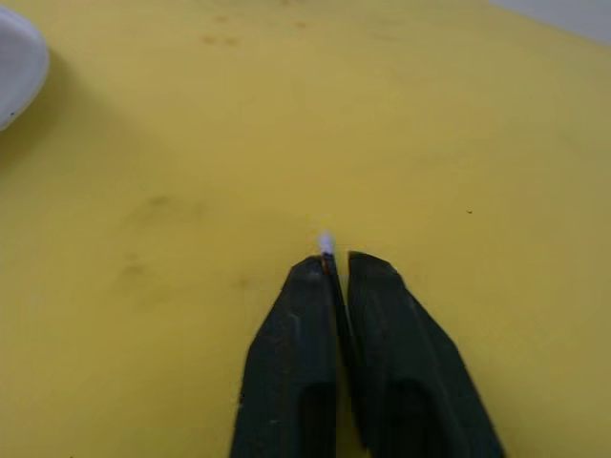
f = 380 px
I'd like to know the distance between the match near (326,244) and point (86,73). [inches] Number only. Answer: 4.9
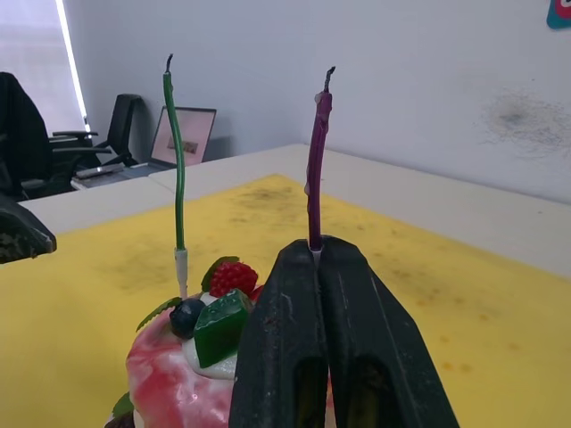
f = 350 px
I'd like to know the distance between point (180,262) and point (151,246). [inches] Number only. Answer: 9.1
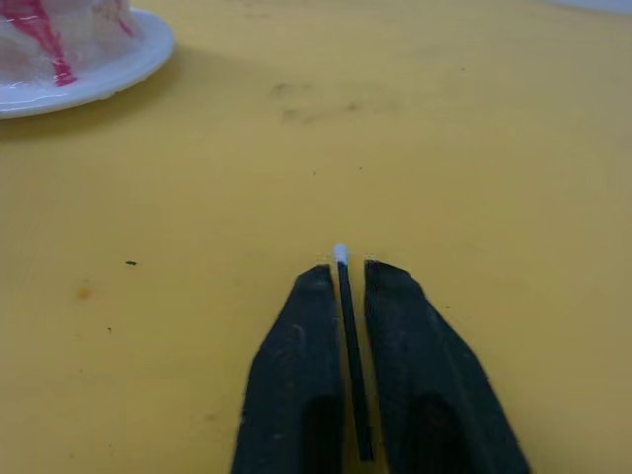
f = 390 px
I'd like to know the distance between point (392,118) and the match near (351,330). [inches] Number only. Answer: 4.4
